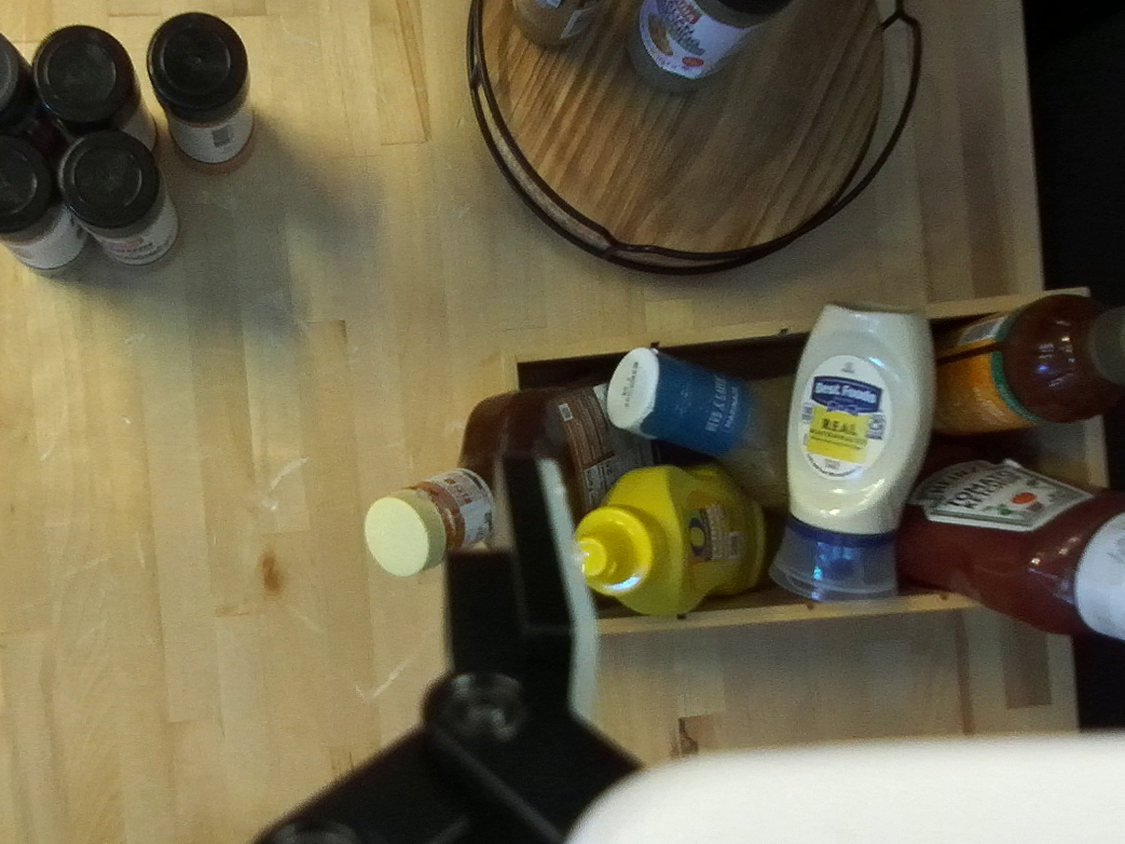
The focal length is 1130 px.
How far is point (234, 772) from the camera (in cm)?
61.7
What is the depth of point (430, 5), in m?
0.628
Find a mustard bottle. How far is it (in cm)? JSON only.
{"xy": [670, 542], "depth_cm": 52.2}
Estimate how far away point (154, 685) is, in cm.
61.2
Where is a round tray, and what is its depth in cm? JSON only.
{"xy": [677, 181], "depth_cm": 61.5}
